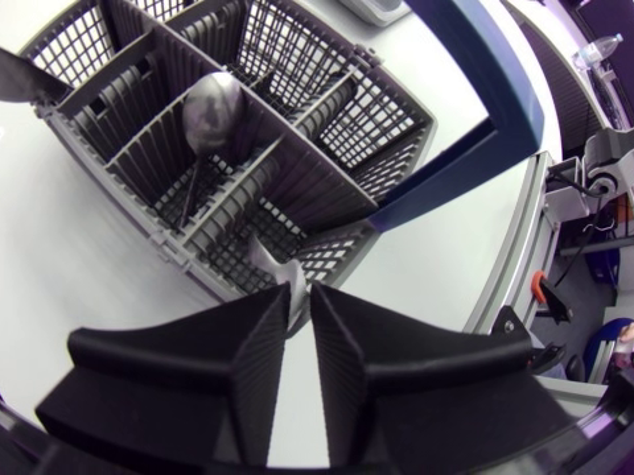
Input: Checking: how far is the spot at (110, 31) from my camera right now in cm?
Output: 13.0 centimeters
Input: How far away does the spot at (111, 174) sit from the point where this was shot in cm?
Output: 10.4 centimeters
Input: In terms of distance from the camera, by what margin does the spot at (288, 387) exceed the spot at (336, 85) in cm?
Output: 8.0 centimeters
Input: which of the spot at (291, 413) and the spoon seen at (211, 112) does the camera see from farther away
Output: the spot at (291, 413)
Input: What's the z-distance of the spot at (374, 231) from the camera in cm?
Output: 13.4 centimeters
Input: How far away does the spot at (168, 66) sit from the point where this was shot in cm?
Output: 13.8 centimeters
